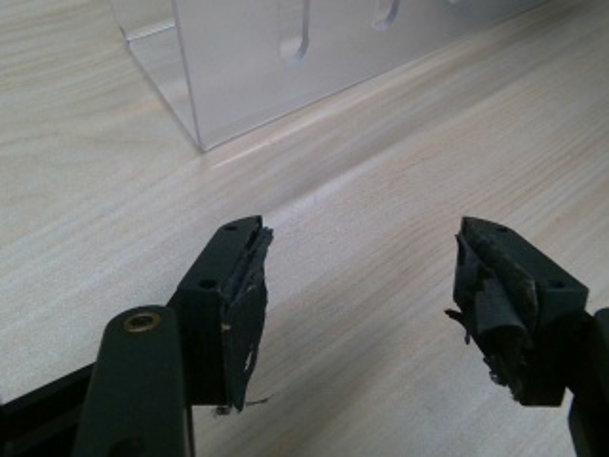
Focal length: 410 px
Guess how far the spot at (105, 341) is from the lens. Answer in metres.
0.065
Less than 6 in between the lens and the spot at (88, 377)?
Yes
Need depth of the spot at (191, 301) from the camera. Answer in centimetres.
7.2
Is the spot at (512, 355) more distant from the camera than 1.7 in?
Yes
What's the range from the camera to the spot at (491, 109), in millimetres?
186
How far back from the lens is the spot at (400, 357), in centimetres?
13.2
